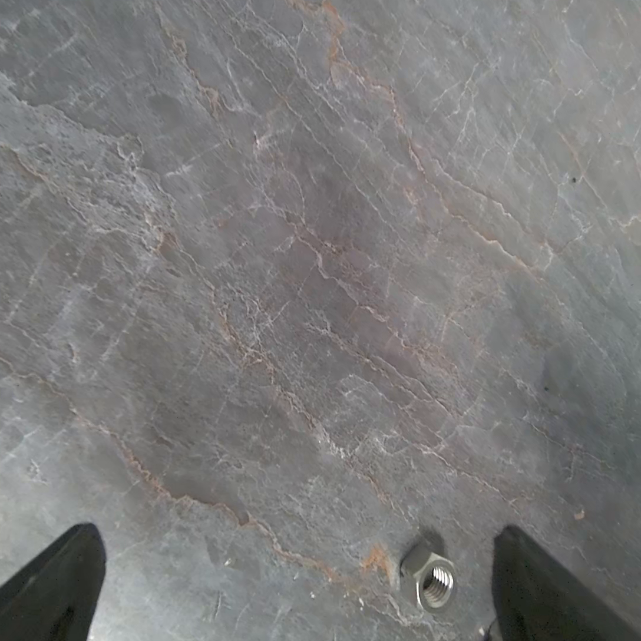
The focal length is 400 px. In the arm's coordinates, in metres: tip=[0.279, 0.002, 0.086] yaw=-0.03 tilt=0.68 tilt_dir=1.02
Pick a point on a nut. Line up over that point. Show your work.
Nut: pixel (428, 576)
Spot straight below the gripper: (223, 475)
Error right in the image ≈ 0.100 m
Error up in the image ≈ -0.052 m
Image right, in the arm's axes = (cos(yaw), sin(yaw)) = (cos(-0.03), sin(-0.03)) = (1.000, -0.030)
Image up, in the arm's axes = (-sin(yaw), cos(yaw)) = (0.030, 1.000)
Move = error right × image right + error up × image up = 0.100 × (1.000, -0.030) + (-0.052) × (0.030, 1.000) = (0.098, -0.055) m
New position = tip + move = (0.279, 0.002) + (0.098, -0.055) = (0.377, -0.053) m
Distance to move = √(0.098² + (-0.055)²) = 0.112 m
Lined up before moving (within 0.02 m)? 0.112 ≥ 0.02, so no
